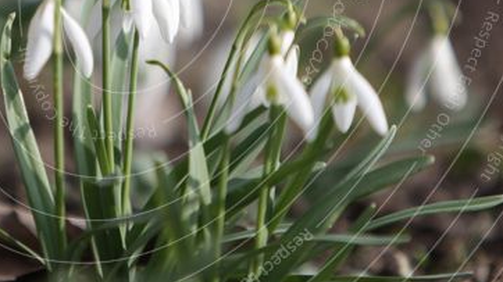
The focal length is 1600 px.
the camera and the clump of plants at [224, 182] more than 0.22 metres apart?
Yes.
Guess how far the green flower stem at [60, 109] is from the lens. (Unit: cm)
That's 48.4 centimetres.
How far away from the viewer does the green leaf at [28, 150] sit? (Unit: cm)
Around 49.9 centimetres.
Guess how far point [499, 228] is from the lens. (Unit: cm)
The camera is 61.6 centimetres from point [499, 228].
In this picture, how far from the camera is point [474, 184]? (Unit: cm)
65.6 centimetres, roughly.
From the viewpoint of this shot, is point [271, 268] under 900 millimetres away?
Yes.
